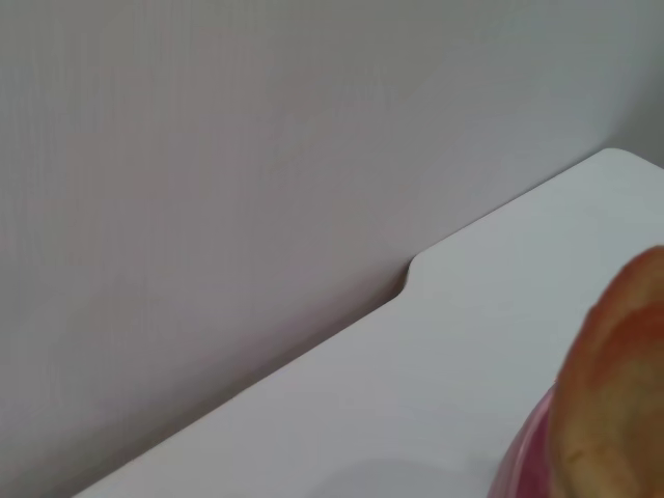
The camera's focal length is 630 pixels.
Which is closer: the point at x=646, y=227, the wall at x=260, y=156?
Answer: the wall at x=260, y=156
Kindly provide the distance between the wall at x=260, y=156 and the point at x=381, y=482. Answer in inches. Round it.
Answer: about 8 inches
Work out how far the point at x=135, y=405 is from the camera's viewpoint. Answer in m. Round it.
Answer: about 0.37 metres
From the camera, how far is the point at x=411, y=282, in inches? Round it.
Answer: about 20 inches
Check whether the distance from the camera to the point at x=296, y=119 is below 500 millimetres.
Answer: yes
